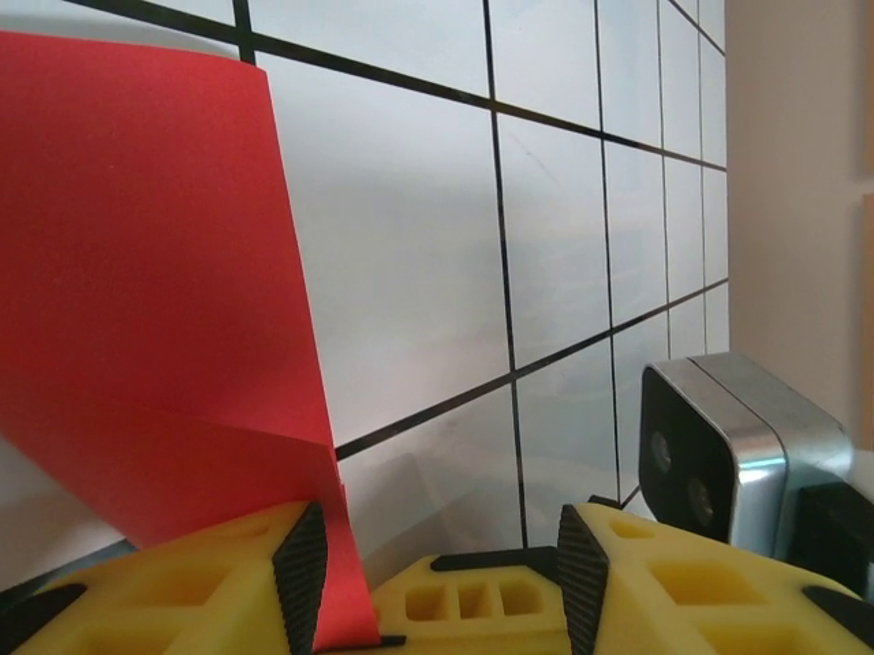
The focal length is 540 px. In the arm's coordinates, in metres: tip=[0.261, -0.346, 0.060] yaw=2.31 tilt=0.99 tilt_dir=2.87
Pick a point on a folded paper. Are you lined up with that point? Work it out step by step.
Folded paper: at (150, 313)
Where the gripper would land if lowered vertically: (268, 478)
Gap right in the image ~ -0.029 m
Gap up in the image ~ 0.038 m
Image right, in the arm's axes = (cos(yaw), sin(yaw)) = (cos(2.31), sin(2.31)) = (-0.674, 0.739)
Image up, in the arm's axes = (-sin(yaw), cos(yaw)) = (-0.739, -0.674)
Move = gap right * image right + gap up * image up = -0.029 * (-0.674, 0.739) + 0.038 * (-0.739, -0.674) = (-0.009, -0.047) m
New position = tip + move = (0.261, -0.346) + (-0.009, -0.047) = (0.252, -0.393) m
Length of the move = sqrt((-0.009)**2 + (-0.047)**2) = 0.048 m
Lined up (within 0.02 m)? 0.048 >= 0.02, so no
